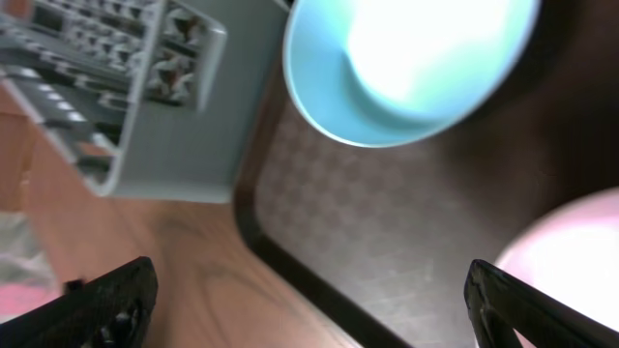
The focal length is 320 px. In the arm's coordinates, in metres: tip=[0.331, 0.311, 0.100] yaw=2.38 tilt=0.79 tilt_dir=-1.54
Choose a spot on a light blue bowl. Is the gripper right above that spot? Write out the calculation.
Light blue bowl: pixel (383, 90)
Where the gripper would land: (414, 248)
Offset right in the picture ≈ -0.016 m
Offset up in the picture ≈ 0.095 m
Picture right, in the arm's axes = (cos(yaw), sin(yaw)) = (cos(2.38), sin(2.38)) = (-0.724, 0.690)
Picture up, in the arm's axes = (-sin(yaw), cos(yaw)) = (-0.690, -0.724)
Move = offset right × picture right + offset up × picture up = -0.016 × (-0.724, 0.690) + 0.095 × (-0.690, -0.724) = (-0.054, -0.080) m
Goal = tip + move = (0.331, 0.311) + (-0.054, -0.080) = (0.277, 0.231) m
Length of the move = √((-0.054)² + (-0.080)²) = 0.097 m
Lined up (within 0.02 m)? 0.097 ≥ 0.02, so no
